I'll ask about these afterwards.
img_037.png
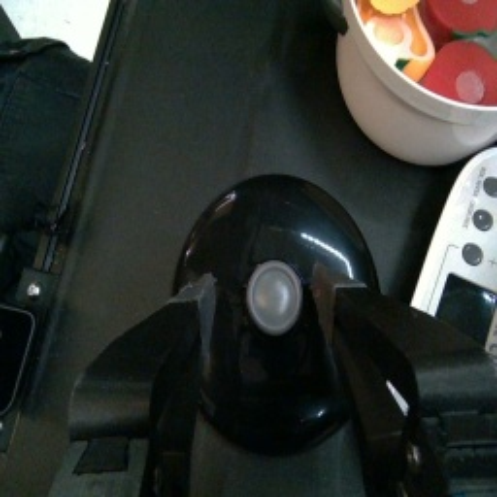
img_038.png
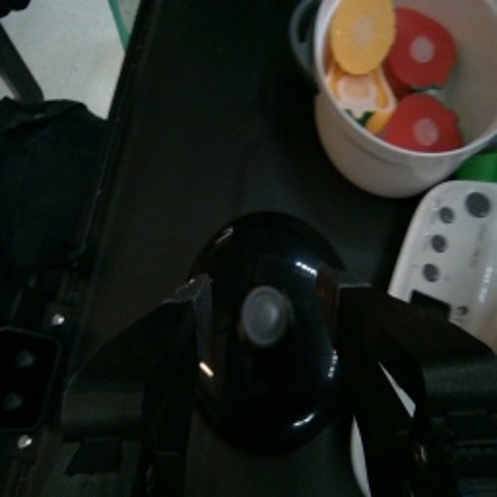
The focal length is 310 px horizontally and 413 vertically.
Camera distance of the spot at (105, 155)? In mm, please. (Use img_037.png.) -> approximately 224 mm
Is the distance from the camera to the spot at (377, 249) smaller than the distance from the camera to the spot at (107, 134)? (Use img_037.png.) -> yes
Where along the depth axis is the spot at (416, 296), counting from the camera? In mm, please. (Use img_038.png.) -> approximately 199 mm
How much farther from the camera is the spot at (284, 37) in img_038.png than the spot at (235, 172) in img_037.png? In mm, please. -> 78 mm
